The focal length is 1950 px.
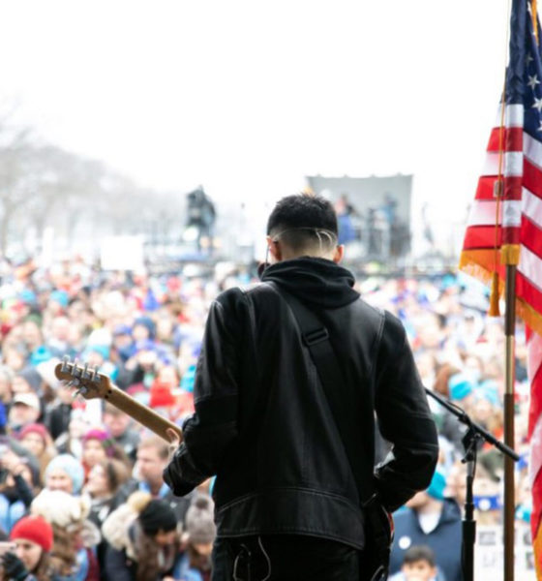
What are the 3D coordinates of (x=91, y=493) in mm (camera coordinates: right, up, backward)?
(-1058, -1195, -11470)

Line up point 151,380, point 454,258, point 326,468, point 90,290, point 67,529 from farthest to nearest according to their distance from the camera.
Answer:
point 454,258 → point 90,290 → point 151,380 → point 67,529 → point 326,468

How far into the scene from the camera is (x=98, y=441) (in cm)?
1246

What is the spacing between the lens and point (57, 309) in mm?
23284

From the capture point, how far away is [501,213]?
25.5 feet

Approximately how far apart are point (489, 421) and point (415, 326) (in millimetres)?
10248

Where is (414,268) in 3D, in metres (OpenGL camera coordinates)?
(3.12, 0.47, -42.29)

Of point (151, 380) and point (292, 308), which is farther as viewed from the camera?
point (151, 380)

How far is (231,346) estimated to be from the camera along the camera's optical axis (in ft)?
16.8

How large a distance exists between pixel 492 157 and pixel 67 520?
390cm

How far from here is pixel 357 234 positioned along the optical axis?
4400 cm

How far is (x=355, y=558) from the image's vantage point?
17.2 ft

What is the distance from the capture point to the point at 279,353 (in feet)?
16.9

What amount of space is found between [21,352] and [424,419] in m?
12.8

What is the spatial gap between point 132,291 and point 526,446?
16029 millimetres

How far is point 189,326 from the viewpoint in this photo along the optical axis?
2180 cm

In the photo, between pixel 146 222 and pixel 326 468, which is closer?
pixel 326 468

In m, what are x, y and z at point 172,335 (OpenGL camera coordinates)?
(-1.13, -0.52, -22.35)

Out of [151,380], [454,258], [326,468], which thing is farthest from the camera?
[454,258]

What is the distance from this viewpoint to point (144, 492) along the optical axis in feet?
36.4

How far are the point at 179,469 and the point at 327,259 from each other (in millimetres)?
714

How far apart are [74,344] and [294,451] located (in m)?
15.4

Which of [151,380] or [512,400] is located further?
[151,380]
